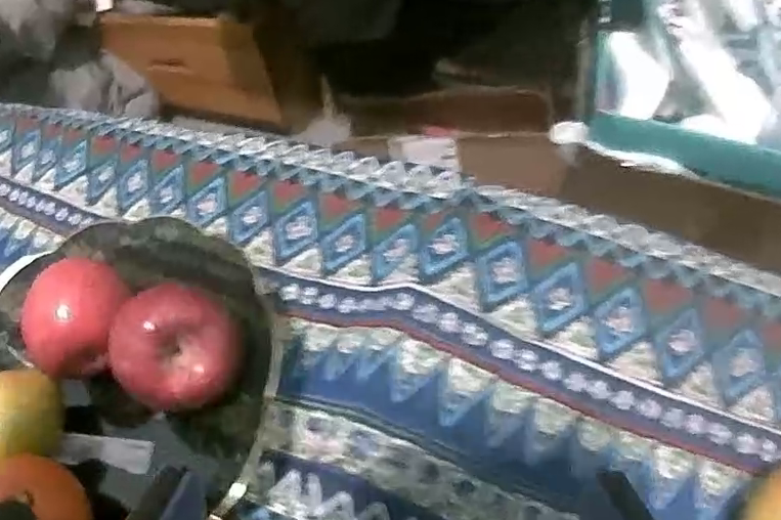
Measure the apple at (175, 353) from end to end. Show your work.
Actual size ≈ 6.7 cm
Edges: (175, 282), (175, 410)
Size in pixels = 410 - 282 = 128 px
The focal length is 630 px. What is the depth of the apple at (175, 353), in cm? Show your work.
Depth = focal length · actual size / size in pixels = 630 · 6.7 / 128 = 33.0 cm
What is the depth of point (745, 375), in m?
0.305
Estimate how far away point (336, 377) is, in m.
0.328
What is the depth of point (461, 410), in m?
0.309
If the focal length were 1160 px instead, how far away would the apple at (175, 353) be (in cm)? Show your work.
Depth = focal length · actual size / size in pixels = 1160 · 6.7 / 128 = 60.7 cm
